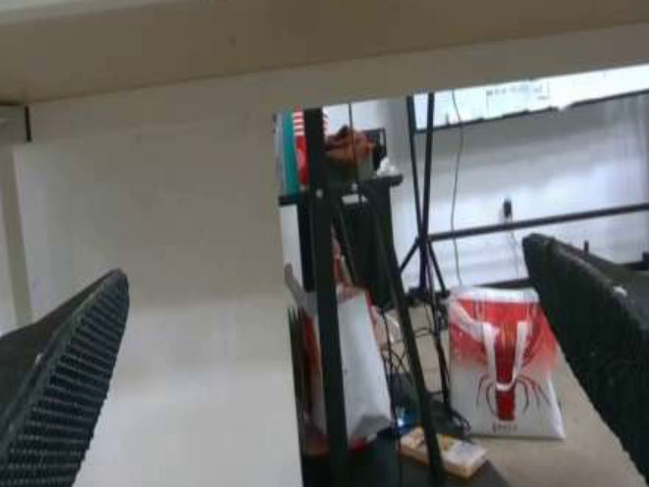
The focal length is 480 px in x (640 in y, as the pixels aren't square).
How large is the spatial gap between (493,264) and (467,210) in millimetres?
298

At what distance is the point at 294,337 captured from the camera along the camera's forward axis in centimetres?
116.3

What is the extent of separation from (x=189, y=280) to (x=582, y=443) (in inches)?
43.07

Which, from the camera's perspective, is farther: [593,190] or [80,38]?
[593,190]

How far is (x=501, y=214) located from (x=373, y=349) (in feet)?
7.182

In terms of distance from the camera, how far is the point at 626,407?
3.60 inches

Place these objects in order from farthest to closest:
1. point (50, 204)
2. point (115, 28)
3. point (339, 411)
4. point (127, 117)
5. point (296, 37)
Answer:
point (339, 411), point (50, 204), point (127, 117), point (296, 37), point (115, 28)

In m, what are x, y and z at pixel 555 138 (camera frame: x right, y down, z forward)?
(1.427, -0.488, 3.087)

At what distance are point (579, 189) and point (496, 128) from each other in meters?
0.617

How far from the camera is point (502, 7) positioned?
22.63 inches

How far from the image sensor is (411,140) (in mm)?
2679

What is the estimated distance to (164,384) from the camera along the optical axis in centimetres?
84.1

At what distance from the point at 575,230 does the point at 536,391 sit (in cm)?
206.2

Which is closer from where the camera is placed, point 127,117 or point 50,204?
point 127,117

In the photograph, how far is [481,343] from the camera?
136.3 cm

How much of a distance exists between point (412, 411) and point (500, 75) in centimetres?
77.3

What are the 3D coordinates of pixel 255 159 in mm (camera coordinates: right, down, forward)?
(-122, -111, 843)

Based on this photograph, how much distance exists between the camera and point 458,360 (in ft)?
4.613

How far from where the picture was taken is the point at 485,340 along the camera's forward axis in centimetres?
135.8

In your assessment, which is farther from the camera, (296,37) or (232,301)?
(232,301)

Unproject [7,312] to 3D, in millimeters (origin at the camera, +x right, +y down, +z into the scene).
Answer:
(-490, 81, 699)

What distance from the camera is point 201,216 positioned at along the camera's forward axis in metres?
0.834

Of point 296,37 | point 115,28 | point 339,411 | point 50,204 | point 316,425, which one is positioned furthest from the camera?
point 316,425
